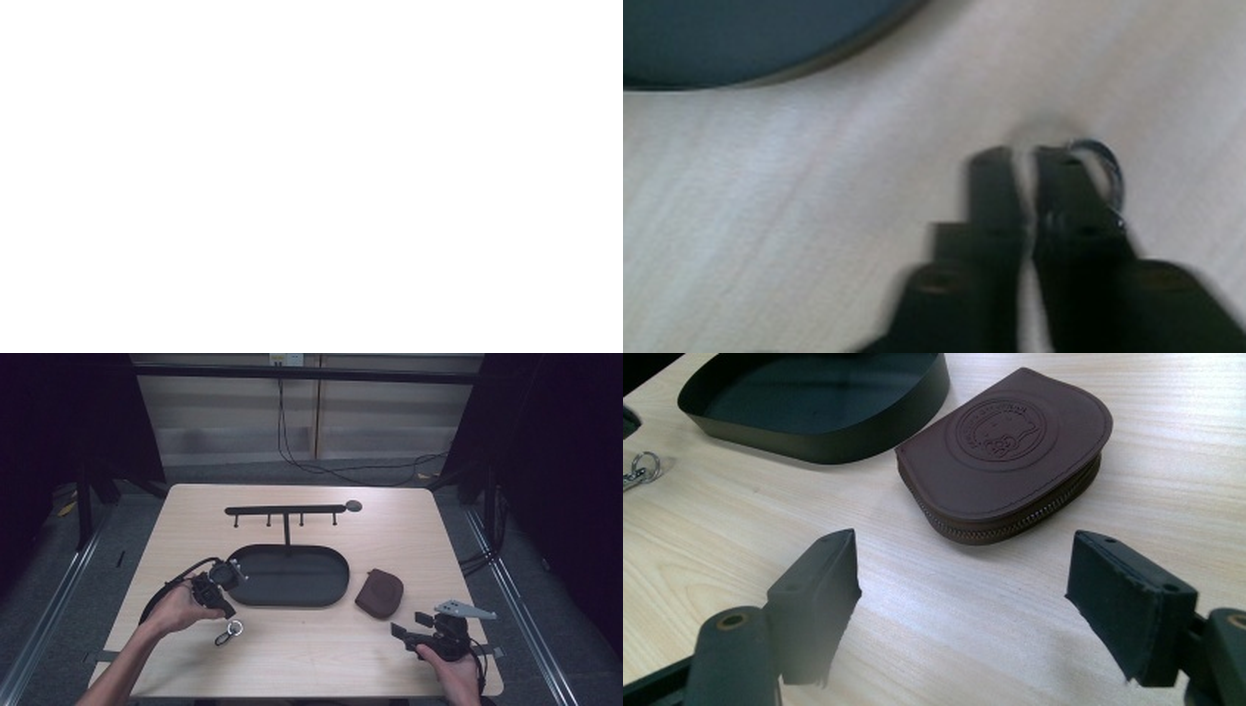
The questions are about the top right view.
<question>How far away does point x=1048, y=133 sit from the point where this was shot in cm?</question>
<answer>14.0</answer>
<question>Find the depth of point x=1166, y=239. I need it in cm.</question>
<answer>14.5</answer>
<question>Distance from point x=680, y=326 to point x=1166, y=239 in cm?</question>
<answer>12.8</answer>
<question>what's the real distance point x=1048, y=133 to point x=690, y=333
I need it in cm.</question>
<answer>10.5</answer>
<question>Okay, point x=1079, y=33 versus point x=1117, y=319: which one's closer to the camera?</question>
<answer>point x=1117, y=319</answer>
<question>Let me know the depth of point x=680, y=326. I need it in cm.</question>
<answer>14.5</answer>
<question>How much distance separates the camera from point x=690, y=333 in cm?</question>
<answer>14.6</answer>
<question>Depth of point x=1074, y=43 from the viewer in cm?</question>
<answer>13.6</answer>
